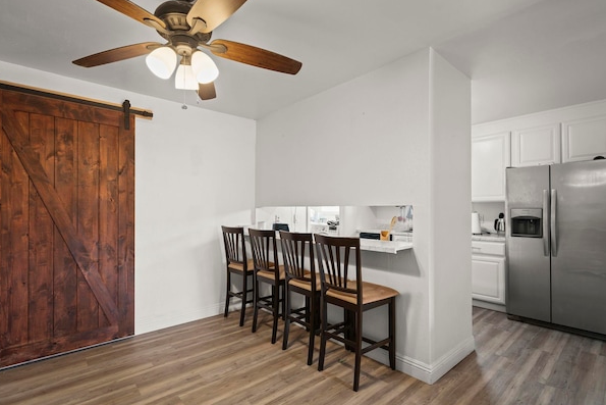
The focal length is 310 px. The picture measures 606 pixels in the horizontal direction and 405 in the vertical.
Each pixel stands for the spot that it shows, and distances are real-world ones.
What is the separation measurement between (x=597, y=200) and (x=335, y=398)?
10.6ft

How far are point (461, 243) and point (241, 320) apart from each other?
2376 mm

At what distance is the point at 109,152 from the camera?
306 centimetres

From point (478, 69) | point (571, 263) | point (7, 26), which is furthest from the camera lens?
point (571, 263)

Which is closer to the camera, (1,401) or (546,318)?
(1,401)

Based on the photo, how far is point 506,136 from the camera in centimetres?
415

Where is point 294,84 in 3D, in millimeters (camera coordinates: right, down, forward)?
(-86, -1174, 3112)

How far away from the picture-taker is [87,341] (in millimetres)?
2869

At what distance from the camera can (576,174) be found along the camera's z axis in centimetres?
334

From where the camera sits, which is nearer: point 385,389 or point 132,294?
point 385,389

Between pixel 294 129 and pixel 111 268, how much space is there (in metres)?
2.46

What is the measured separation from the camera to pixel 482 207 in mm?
4704

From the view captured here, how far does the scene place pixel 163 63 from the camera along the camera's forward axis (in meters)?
1.69

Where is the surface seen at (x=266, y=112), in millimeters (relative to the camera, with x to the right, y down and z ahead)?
(-477, -1151, 4007)

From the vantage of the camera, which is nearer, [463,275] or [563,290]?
[463,275]

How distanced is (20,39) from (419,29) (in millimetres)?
2833

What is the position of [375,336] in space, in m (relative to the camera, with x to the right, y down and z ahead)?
(0.63, 1.17, 2.73)

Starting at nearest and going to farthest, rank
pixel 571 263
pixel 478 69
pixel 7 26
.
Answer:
pixel 7 26 → pixel 478 69 → pixel 571 263

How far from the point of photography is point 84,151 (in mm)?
2908

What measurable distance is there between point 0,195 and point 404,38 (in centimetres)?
342

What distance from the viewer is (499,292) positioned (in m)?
3.94

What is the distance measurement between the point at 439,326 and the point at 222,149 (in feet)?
10.1

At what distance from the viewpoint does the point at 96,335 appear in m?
2.92
